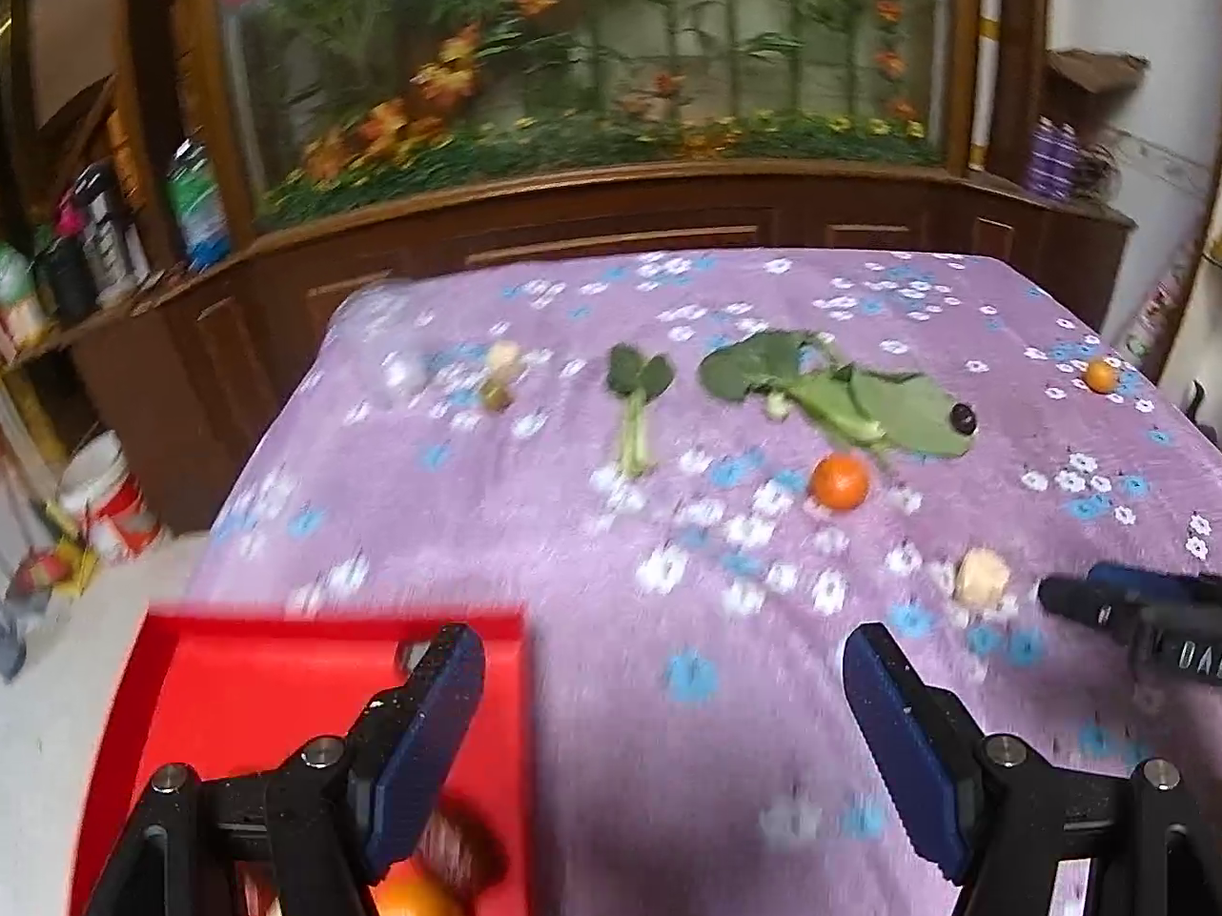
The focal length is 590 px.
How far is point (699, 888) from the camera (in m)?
0.19
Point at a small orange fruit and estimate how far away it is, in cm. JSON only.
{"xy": [839, 483], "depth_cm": 33.4}
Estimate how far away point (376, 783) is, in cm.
6.5
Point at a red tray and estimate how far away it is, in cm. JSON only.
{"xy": [219, 690], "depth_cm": 23.4}
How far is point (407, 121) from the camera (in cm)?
102.0
